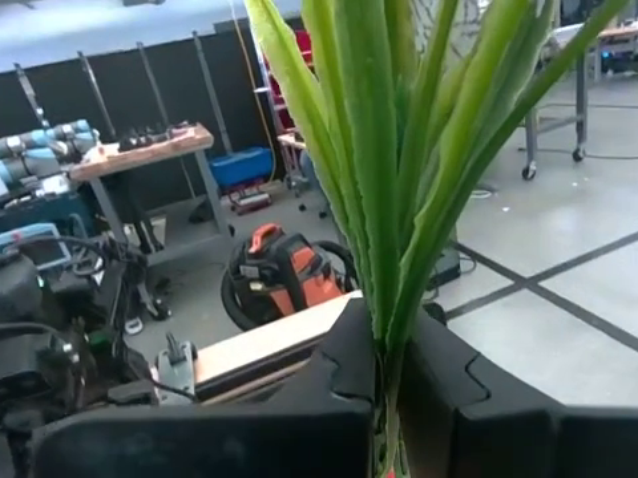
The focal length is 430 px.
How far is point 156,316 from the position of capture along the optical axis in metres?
2.714

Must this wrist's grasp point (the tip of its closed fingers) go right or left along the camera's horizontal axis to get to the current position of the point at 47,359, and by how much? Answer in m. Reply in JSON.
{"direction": "left", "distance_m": 0.231}

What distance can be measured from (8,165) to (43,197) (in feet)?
0.726

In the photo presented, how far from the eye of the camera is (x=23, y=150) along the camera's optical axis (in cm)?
225.8

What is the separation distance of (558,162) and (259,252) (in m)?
3.207

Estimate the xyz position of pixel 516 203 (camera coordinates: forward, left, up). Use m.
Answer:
(3.175, -1.499, 0.267)

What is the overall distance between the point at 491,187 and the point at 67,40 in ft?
13.745

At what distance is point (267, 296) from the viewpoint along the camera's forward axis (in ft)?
6.030

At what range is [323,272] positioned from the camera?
6.353 ft

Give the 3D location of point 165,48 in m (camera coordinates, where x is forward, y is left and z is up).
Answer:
(4.405, 1.535, 1.914)

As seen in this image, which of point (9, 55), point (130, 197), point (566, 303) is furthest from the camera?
point (9, 55)

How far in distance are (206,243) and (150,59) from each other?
2.617 m

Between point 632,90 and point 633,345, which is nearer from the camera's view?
point 633,345

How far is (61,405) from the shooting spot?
1.164ft

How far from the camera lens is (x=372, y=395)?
6.1 centimetres

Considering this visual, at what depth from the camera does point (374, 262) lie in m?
0.086

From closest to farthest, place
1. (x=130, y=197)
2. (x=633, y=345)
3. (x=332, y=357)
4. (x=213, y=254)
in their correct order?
1. (x=332, y=357)
2. (x=633, y=345)
3. (x=130, y=197)
4. (x=213, y=254)

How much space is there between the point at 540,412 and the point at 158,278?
130.96 inches

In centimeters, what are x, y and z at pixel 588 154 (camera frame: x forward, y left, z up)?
(376.1, -245.3, 77.0)

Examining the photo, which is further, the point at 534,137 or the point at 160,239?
the point at 534,137

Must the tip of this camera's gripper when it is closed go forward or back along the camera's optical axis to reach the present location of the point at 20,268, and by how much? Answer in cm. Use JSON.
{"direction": "forward", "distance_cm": 28.1}

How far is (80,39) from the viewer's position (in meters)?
4.269

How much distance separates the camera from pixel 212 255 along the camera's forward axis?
11.306ft

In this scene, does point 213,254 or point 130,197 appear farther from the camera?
point 213,254

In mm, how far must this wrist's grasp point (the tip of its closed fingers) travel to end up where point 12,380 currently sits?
342

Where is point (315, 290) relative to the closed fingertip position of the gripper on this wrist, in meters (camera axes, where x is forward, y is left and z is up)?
(1.786, 0.029, -0.205)

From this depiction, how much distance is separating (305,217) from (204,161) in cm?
131.9
